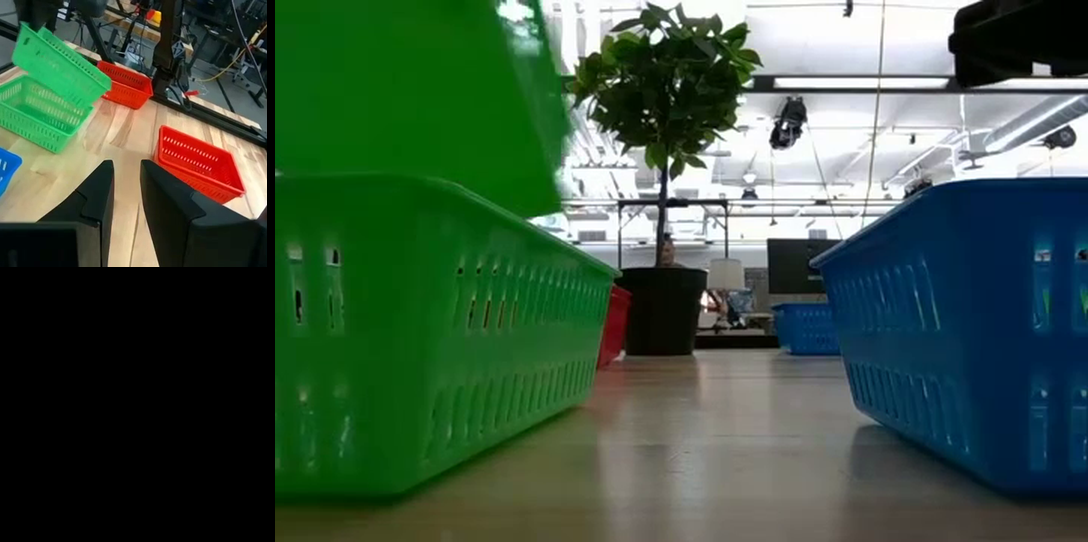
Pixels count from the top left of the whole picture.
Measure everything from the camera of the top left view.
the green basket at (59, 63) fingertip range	28 cm
